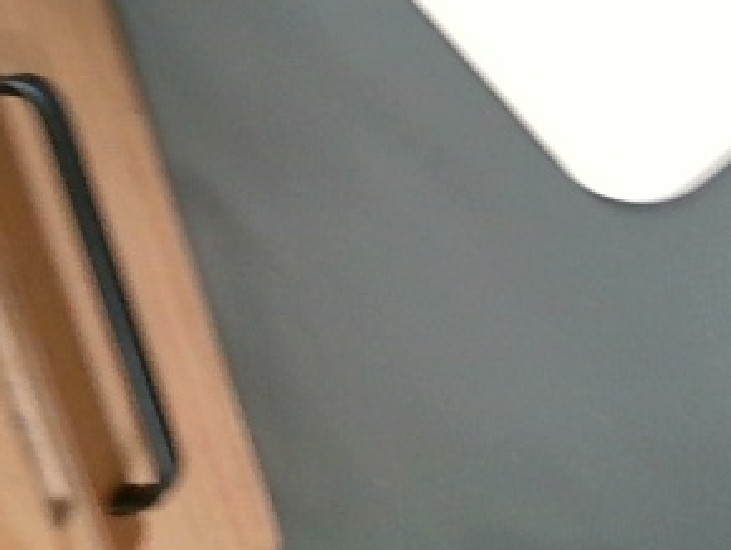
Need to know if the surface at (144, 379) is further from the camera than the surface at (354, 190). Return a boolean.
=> False
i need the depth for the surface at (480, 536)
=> Approx. 496 mm
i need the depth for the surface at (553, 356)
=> Approx. 458 mm
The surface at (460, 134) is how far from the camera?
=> Approx. 437 mm
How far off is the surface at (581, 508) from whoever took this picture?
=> Approx. 478 mm
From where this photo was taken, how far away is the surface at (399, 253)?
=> Approx. 461 mm
